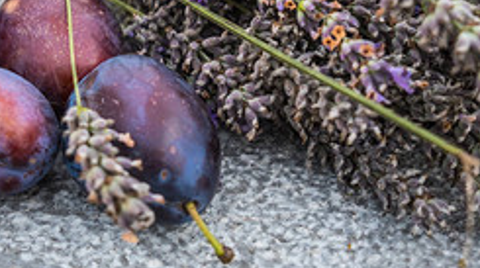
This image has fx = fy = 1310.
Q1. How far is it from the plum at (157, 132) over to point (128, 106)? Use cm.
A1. 1 cm

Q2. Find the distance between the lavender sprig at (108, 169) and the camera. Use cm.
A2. Roughly 31 cm from the viewpoint.

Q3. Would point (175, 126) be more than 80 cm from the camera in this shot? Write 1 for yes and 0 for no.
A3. 0

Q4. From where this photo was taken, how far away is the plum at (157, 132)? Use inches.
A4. Roughly 13 in from the viewpoint.

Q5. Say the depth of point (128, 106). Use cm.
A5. 34 cm from the camera.

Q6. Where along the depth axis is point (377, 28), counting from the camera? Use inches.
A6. Point (377, 28) sits about 13 in away.

